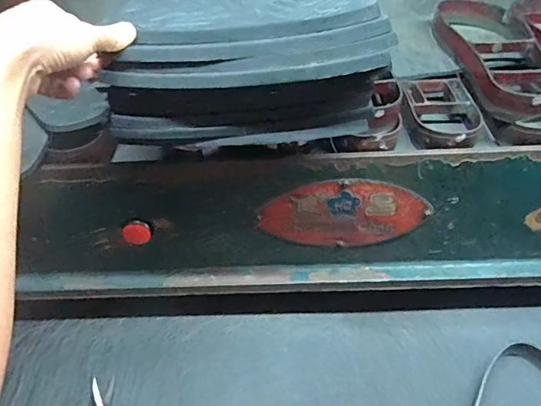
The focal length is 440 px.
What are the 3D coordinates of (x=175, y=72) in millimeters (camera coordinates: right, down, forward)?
(-90, -123, 420)

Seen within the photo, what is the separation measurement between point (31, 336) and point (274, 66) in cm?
60.8

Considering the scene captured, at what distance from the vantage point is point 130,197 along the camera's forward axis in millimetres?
616

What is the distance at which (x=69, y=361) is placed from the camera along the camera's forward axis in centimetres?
68.9

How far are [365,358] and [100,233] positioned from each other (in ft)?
1.431

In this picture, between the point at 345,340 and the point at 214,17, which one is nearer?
the point at 214,17

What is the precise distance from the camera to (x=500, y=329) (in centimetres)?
70.5

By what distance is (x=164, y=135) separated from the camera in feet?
1.528

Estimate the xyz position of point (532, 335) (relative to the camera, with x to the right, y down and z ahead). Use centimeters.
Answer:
(40.7, 20.6, 69.2)

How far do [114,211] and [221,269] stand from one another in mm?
176

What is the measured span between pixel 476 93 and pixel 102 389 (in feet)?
2.247

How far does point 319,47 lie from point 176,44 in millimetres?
133

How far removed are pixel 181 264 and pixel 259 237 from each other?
127 mm

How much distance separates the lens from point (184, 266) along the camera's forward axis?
0.670 m

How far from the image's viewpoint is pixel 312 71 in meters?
0.409

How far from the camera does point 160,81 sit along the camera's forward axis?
0.422 metres

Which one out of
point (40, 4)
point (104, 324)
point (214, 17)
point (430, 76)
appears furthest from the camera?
point (104, 324)

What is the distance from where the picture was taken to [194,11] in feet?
1.498

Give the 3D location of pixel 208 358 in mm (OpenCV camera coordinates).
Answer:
(-97, 241, 689)

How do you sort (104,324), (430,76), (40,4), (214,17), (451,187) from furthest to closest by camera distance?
(104,324), (430,76), (451,187), (214,17), (40,4)

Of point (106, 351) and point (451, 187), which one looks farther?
point (106, 351)

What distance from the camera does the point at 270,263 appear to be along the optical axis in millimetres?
673

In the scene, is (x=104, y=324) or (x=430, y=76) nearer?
(x=430, y=76)
